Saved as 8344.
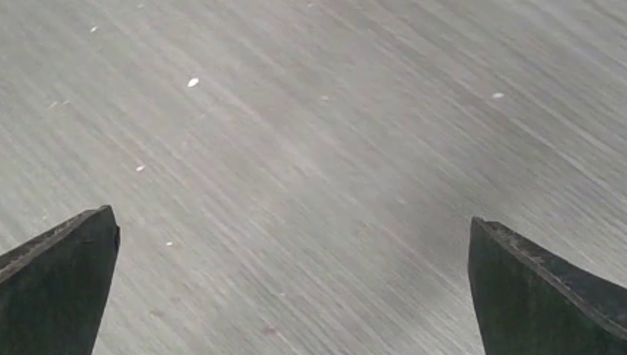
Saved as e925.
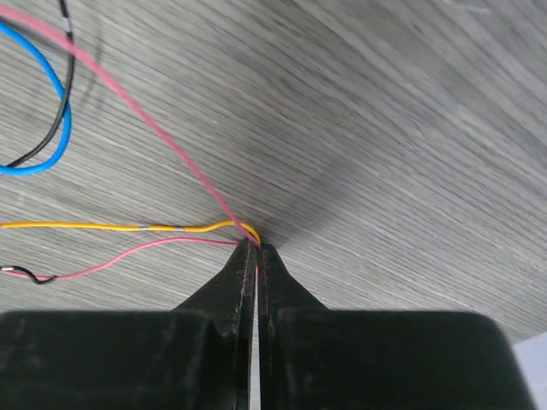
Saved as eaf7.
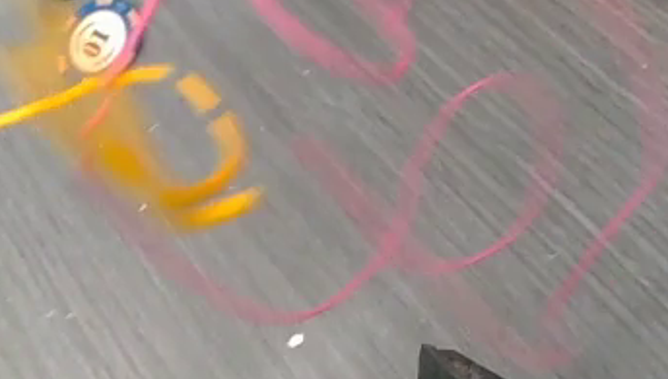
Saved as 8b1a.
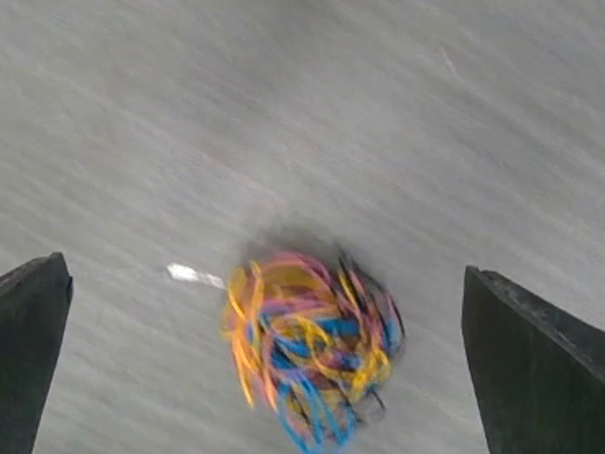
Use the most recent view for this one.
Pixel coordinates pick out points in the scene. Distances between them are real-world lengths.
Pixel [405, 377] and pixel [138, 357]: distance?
0.128 m

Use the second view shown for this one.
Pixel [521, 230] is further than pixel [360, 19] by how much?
0.055 m

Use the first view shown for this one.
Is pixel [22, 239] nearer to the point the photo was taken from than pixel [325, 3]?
nope

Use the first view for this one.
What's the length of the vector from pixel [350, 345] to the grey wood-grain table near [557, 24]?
0.198 m

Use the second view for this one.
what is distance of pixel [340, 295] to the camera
0.179 m

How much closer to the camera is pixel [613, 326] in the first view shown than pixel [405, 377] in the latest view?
0.264 m

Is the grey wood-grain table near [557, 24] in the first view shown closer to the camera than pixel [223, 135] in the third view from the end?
nope

